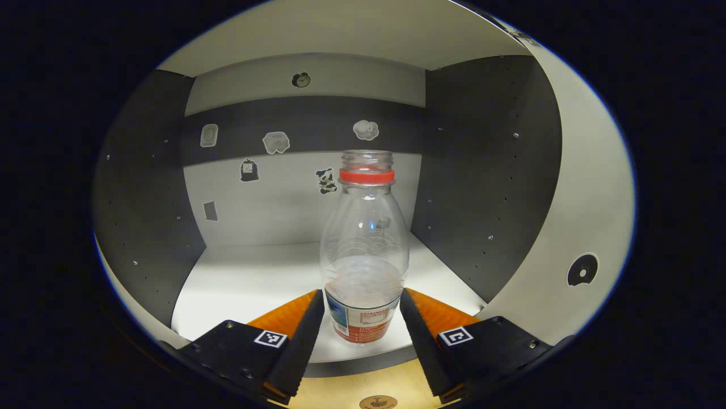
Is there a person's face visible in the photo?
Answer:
No, there is no person's face in view.
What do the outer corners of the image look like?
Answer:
Dark, almost black
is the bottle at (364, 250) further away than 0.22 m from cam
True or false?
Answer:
false
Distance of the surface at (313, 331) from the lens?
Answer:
Roughly 0.09 m from the viewpoint.
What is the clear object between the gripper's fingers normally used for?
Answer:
Holding drinks or other liquids
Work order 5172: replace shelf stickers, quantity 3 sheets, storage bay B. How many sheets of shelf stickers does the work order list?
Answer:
The work order lists 3 sheets.
